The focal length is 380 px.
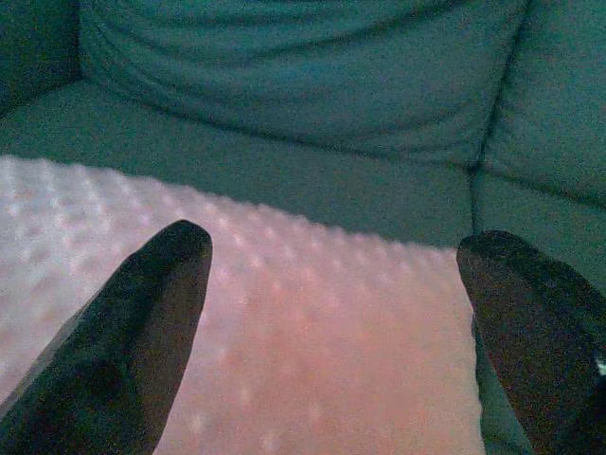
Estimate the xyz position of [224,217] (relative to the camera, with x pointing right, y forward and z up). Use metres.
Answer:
(-0.043, 0.209, 0.004)

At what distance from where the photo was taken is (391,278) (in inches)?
8.39

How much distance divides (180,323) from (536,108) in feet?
1.47

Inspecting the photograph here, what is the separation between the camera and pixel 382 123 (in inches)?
16.05

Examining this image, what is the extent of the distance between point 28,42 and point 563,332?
1.863 feet

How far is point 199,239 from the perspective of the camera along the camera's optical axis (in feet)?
0.32

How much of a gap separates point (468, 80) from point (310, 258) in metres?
0.31

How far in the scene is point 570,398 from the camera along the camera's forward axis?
6.4cm

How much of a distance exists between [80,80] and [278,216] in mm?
398

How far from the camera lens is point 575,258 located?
0.36 m

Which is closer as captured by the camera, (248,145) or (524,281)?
(524,281)

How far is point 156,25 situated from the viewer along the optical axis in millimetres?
393

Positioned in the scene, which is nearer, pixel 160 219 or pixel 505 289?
pixel 505 289

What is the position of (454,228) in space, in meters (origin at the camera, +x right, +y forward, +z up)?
(0.151, 0.374, -0.004)

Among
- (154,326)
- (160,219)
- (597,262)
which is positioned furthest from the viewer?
(597,262)

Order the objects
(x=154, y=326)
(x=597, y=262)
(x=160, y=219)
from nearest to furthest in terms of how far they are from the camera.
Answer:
(x=154, y=326) → (x=160, y=219) → (x=597, y=262)

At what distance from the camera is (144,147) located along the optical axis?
0.39 meters

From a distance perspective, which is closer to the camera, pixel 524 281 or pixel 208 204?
pixel 524 281

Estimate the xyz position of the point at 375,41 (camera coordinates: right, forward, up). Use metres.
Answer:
(0.073, 0.375, 0.184)

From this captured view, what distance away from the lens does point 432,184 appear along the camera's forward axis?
1.348ft

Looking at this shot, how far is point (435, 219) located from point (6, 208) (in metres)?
0.34

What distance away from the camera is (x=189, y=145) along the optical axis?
1.319 ft

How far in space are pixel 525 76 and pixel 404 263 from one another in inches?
12.16
